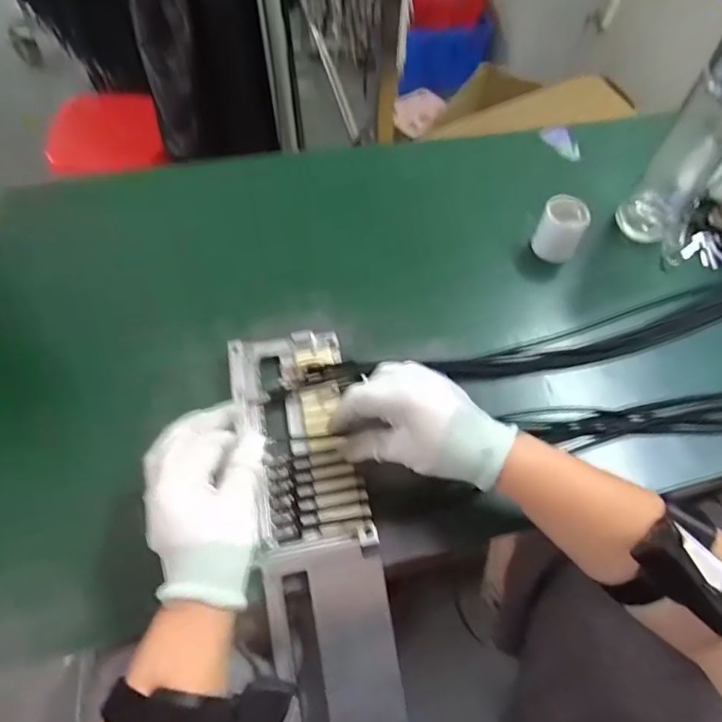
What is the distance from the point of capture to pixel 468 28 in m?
1.888

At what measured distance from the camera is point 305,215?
0.708 meters

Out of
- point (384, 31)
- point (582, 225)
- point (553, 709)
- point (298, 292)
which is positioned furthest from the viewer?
point (384, 31)

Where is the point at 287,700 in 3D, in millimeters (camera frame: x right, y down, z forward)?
(-45, 210, 290)

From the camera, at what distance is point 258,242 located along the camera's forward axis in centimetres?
71.8

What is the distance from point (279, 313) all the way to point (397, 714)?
530mm

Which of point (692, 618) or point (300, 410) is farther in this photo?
point (300, 410)

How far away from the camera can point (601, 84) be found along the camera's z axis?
4.041ft

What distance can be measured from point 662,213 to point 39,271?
0.723 metres

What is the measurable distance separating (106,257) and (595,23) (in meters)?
1.532

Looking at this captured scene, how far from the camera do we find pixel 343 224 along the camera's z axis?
2.298 feet

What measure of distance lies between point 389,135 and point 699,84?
2.587 ft

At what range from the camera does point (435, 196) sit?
632mm

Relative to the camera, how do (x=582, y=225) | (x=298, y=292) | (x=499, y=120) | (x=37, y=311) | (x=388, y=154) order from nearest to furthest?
(x=582, y=225)
(x=37, y=311)
(x=388, y=154)
(x=298, y=292)
(x=499, y=120)

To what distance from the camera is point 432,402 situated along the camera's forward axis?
344 millimetres

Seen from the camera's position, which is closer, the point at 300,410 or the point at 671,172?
the point at 300,410

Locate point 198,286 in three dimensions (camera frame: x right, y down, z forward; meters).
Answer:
(-0.227, -0.103, 0.710)

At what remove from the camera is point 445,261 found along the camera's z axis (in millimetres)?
637

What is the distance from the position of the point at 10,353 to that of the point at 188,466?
0.356 m

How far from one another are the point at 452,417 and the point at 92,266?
0.518m

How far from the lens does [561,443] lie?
0.442 meters

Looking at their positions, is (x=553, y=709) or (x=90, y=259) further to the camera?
(x=90, y=259)

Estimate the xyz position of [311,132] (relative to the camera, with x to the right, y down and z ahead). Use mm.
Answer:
(-198, -939, 2100)
